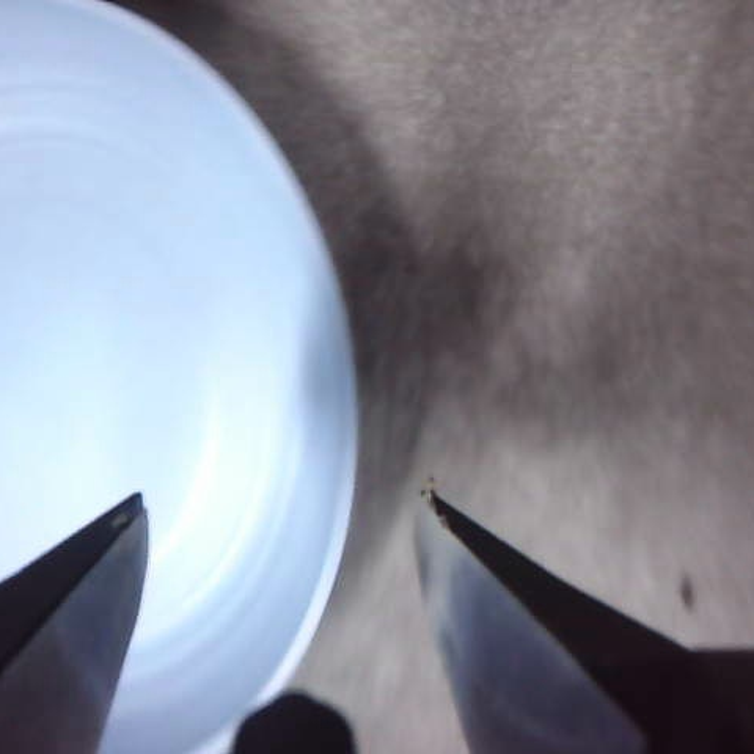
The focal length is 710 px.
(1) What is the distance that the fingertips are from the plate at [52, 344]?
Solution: Around 106 mm
